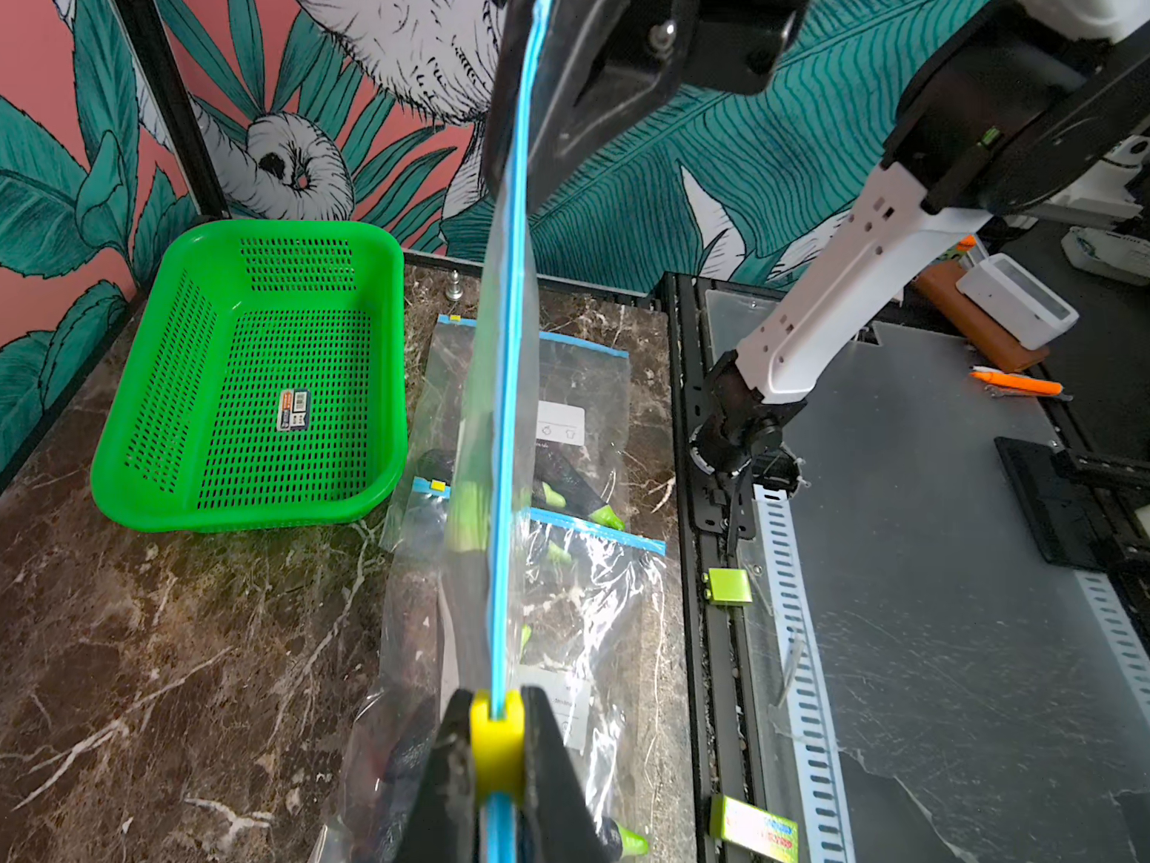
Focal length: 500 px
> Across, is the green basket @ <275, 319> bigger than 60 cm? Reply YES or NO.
NO
